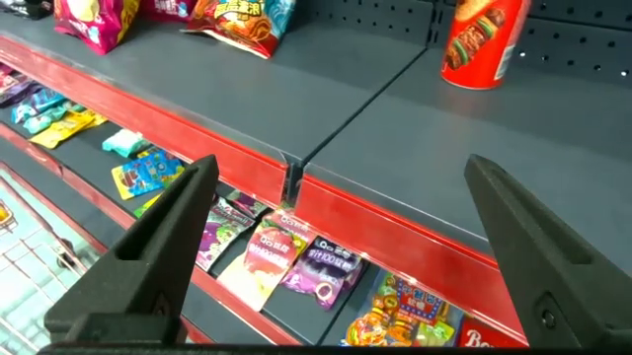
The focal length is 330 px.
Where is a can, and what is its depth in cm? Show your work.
Pixel: (488, 23)
Edges: (450, 32), (514, 48)
Size in the image = √((514 − 450)² + (48 − 32)²) = 66 px
True size ≈ 6.3 cm
Depth = focal length × true size ÷ size in the image = 330 × 6.3 ÷ 66 = 31.5 cm
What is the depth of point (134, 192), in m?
0.83
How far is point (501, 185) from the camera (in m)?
0.11
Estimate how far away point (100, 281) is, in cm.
7.2
